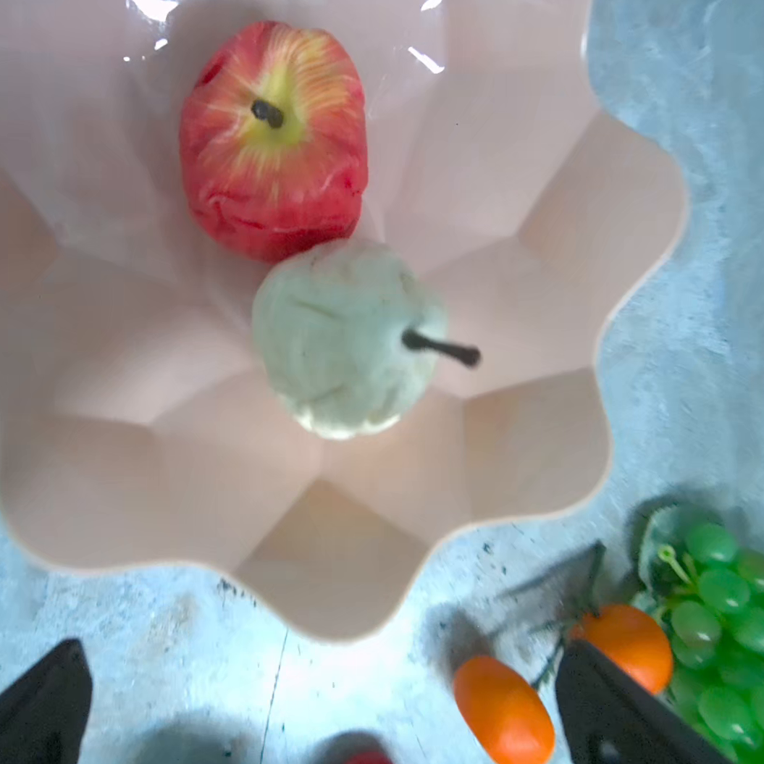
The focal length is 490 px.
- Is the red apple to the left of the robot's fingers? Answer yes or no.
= yes
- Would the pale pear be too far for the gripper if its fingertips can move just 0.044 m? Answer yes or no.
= yes
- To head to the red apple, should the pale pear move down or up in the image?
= up
